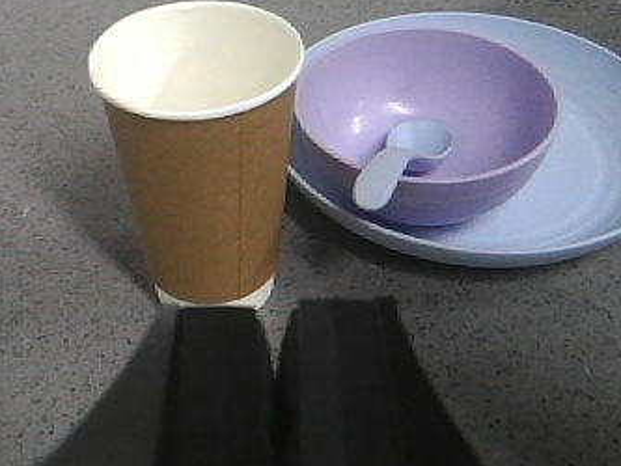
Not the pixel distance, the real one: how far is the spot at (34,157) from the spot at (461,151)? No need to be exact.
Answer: 25 cm
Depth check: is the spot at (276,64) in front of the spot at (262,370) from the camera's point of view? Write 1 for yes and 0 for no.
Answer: 0
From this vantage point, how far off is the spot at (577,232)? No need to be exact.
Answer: 47 cm
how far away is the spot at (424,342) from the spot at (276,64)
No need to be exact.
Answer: 14 cm
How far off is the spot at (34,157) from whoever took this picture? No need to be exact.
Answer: 53 cm
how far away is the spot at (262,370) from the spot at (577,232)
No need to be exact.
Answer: 39 cm
